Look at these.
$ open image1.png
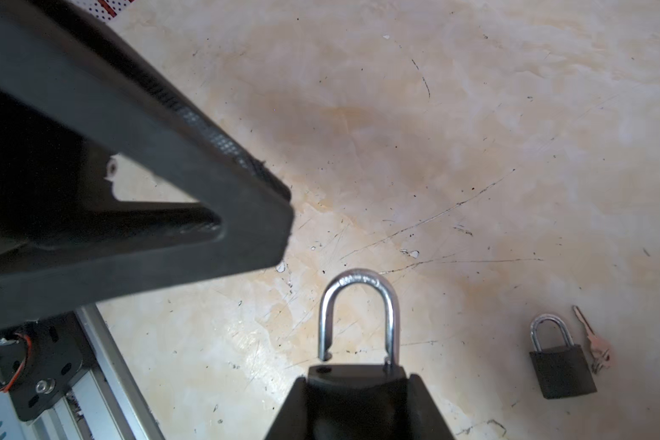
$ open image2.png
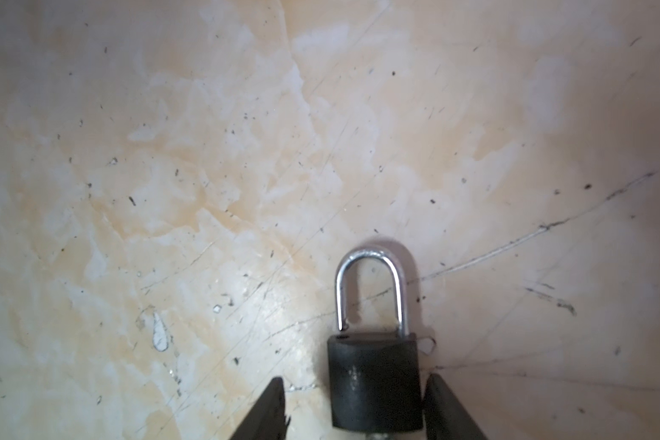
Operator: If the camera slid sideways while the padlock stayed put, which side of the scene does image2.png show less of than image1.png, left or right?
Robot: Left.
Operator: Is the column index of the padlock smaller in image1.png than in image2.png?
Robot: No.
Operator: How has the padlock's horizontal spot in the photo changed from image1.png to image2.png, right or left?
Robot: Left.
